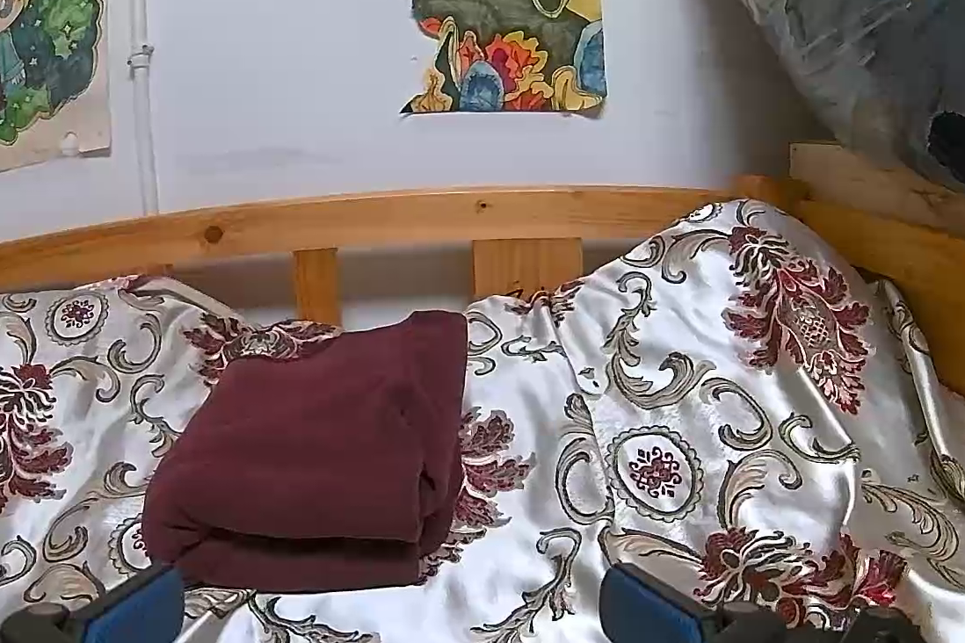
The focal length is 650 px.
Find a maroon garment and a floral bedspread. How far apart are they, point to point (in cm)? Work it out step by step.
Maroon garment: pixel (319, 471), depth ~ 38.3 cm
Floral bedspread: pixel (729, 415), depth ~ 41.2 cm
Difference in the image plane ~ 27.9 cm
Depth difference = 41.2 - 38.3 = 2.9 cm
Distance = sqrt(difference in the image plane**2 + depth difference**2) = sqrt(27.9**2 + 2.9**2) = 28.1 cm
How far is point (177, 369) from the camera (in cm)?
61.5
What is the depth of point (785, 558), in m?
0.30
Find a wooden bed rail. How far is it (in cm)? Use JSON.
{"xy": [528, 237], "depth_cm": 65.3}
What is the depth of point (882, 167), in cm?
45.0
